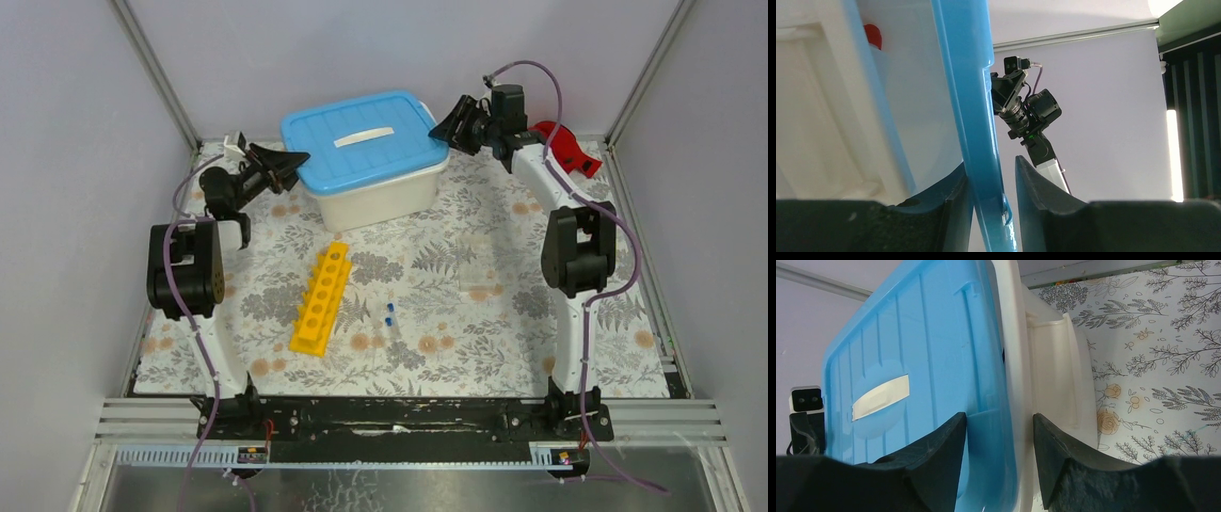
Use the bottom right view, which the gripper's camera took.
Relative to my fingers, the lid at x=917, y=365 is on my left.
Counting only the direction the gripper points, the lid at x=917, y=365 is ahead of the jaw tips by 55 millimeters.
